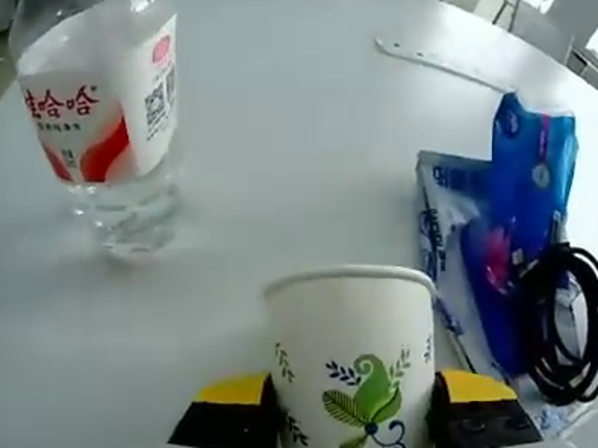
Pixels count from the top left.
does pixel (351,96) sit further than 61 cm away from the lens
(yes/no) No.
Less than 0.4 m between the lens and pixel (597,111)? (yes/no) No.
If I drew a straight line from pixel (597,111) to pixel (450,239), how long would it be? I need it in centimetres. 97.7 cm.
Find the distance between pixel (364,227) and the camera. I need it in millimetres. 188 mm.
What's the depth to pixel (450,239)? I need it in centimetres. 18.3 cm.
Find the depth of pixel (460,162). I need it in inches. 8.0 in.
